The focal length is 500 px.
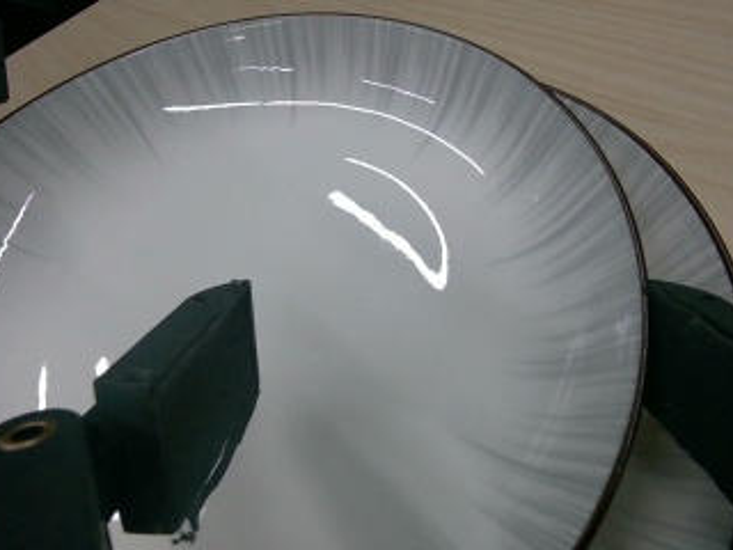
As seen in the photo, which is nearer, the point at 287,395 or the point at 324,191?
the point at 287,395

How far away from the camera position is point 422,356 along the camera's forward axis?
14.2cm

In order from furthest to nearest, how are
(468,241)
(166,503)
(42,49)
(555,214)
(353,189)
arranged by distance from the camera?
(42,49) > (353,189) > (468,241) > (555,214) > (166,503)

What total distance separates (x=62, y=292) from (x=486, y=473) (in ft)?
0.543

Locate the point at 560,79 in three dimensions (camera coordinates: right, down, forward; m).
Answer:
(0.078, -0.079, 0.195)

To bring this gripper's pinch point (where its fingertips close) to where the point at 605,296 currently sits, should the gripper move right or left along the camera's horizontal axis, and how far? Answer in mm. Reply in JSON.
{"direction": "right", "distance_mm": 37}

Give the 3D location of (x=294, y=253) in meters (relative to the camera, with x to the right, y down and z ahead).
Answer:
(-0.026, -0.008, 0.182)

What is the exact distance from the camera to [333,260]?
0.176 meters

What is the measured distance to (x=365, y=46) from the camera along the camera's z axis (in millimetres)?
189

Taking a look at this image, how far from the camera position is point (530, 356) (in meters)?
0.122

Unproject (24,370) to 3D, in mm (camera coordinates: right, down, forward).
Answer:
(-115, 32, 175)

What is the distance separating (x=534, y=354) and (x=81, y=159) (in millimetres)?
185

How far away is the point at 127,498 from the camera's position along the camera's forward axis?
0.067m

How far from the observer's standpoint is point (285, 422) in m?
0.141

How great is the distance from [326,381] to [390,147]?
9.1 centimetres

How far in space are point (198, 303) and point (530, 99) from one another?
4.82 inches

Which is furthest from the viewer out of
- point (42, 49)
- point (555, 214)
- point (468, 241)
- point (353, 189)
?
point (42, 49)

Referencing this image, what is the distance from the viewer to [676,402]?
0.081m

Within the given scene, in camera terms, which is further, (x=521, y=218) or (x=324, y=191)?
(x=324, y=191)

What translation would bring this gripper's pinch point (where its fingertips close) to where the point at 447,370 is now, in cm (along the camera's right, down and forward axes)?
(0.6, 1.9, 2.3)

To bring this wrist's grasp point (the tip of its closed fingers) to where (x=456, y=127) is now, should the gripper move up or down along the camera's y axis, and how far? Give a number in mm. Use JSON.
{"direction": "up", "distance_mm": 59}

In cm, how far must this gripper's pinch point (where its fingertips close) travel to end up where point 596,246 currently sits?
4.1

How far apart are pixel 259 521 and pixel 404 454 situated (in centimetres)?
3.8

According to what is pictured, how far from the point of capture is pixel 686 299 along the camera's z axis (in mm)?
82

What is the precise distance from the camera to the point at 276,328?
6.60 inches

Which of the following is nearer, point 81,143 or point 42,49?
point 81,143

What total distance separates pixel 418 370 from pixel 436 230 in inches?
2.06
